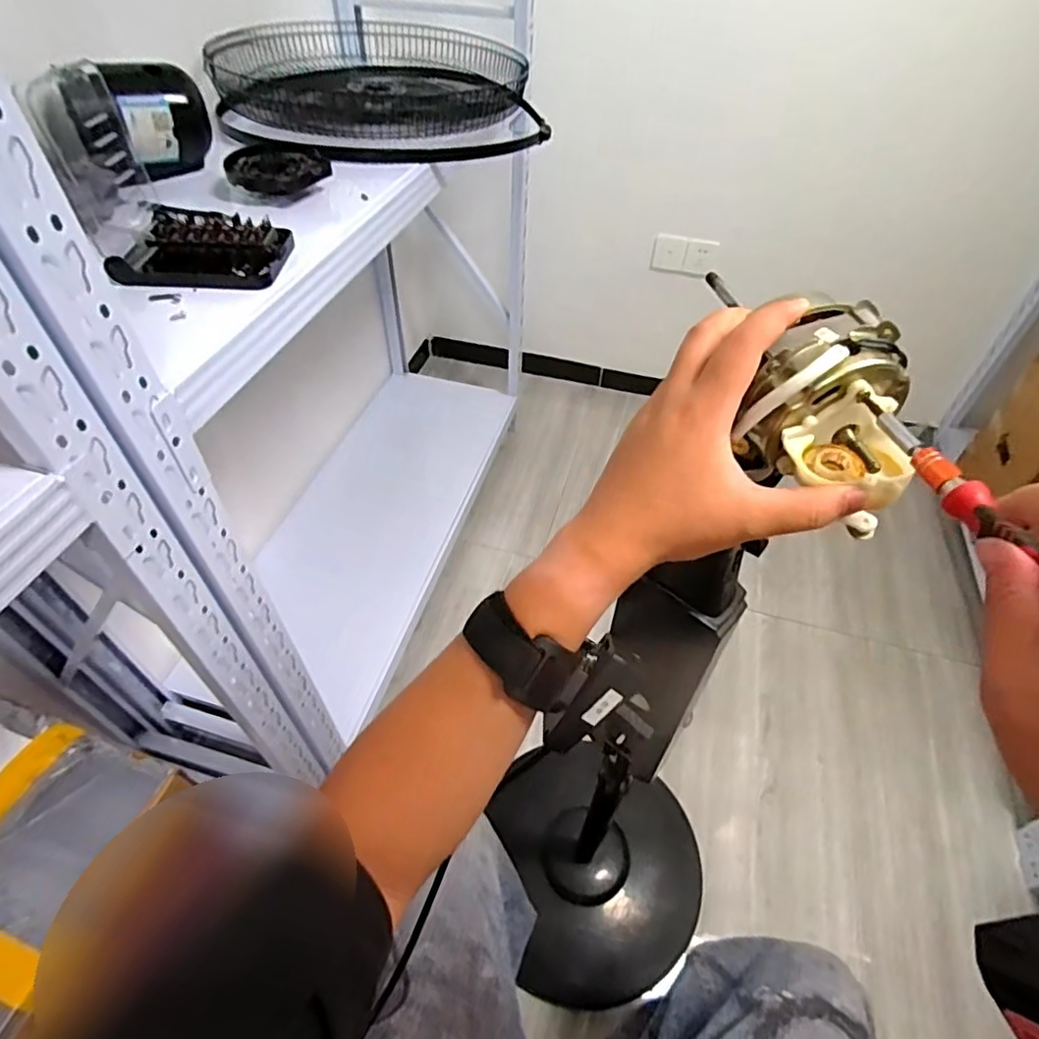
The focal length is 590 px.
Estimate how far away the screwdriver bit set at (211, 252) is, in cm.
63.6
